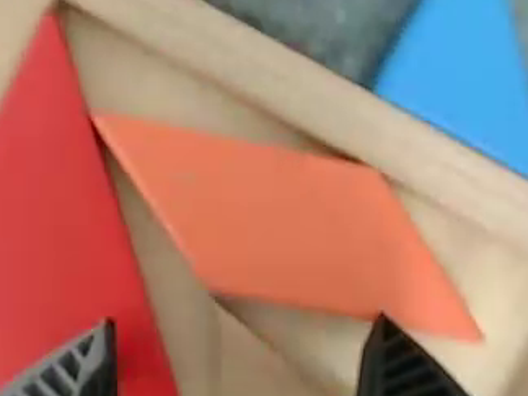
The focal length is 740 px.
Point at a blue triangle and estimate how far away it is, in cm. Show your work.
Pixel: (465, 31)
Opposite edges: (375, 82), (521, 47)
Size in the image = √((521 − 375)² + (82 − 47)²) = 150 px
True size ≈ 2.1 cm
Depth = focal length × true size / size in the image = 740 × 2.1 / 150 = 10.4 cm
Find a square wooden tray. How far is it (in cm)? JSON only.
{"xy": [212, 23], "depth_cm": 10.7}
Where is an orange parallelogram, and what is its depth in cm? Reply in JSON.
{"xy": [277, 227], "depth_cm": 11.1}
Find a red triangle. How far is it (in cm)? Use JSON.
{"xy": [2, 302], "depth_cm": 11.6}
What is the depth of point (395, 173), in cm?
11.3
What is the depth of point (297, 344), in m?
0.118
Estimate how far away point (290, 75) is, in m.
0.109
